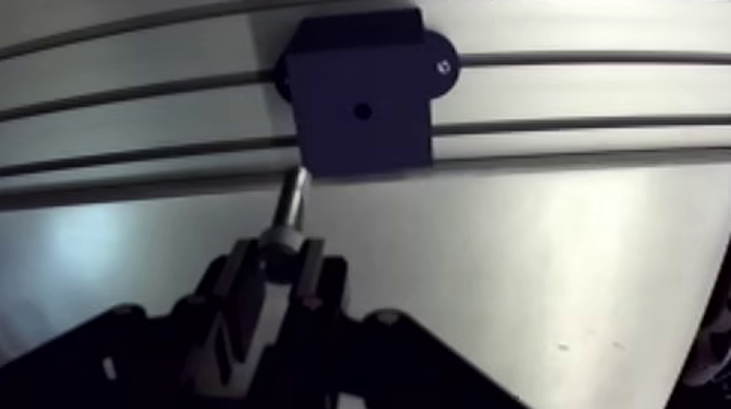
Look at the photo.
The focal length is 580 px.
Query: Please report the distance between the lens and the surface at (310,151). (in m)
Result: 0.323
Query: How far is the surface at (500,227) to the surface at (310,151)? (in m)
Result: 0.175
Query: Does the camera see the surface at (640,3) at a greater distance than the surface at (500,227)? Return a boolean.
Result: False
